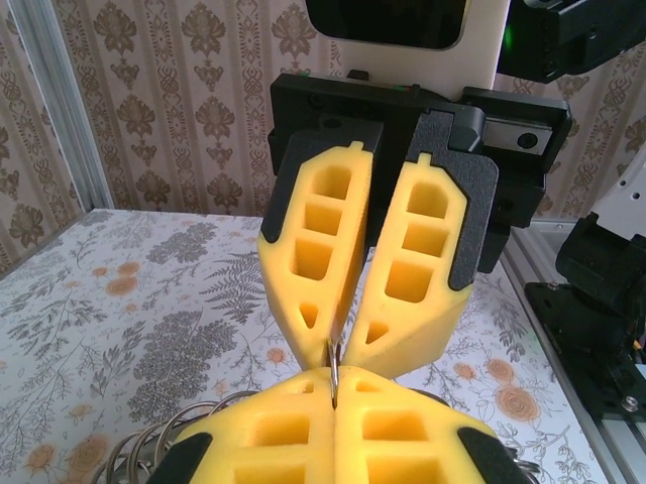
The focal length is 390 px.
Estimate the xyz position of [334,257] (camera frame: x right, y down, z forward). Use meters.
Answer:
(0.002, 0.004, 0.103)

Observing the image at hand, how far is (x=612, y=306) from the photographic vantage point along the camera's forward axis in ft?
1.220

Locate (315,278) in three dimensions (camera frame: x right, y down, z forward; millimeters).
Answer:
(-3, 10, 113)

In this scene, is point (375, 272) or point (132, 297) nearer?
point (375, 272)

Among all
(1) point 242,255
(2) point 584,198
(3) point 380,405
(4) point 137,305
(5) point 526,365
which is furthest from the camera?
(2) point 584,198

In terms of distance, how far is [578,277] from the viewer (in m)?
0.391

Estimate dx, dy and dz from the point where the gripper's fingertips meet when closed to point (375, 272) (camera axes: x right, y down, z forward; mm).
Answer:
(11, -27, 7)

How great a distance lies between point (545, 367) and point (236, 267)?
0.408 metres

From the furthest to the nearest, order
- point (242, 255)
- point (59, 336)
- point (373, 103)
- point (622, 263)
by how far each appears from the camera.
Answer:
point (242, 255)
point (59, 336)
point (622, 263)
point (373, 103)

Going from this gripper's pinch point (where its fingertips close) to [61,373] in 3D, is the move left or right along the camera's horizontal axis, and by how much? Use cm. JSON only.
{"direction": "left", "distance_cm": 28.0}

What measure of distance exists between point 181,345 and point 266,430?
41.0 centimetres

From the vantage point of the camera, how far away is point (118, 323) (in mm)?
473

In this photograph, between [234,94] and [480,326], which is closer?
[480,326]

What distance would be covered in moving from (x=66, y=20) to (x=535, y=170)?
75.1 cm

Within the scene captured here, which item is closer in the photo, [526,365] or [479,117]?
[479,117]

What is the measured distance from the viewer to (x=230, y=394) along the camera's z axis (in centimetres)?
38.9

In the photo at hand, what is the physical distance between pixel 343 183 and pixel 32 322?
1.702 feet

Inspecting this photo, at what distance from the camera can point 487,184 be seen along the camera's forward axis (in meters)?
0.107

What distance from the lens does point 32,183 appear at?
24.88 inches

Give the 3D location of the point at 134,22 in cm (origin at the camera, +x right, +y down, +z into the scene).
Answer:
(-29.8, -34.2, 60.4)

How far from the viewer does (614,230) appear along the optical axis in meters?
0.363

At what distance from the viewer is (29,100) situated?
620 millimetres

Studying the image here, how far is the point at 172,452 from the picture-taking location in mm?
59

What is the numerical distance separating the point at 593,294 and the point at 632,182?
112 millimetres

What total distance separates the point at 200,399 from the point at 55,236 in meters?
0.468

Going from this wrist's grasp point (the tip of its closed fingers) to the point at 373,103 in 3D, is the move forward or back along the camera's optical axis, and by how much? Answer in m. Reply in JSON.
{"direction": "forward", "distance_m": 0.031}

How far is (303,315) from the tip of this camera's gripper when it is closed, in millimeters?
19
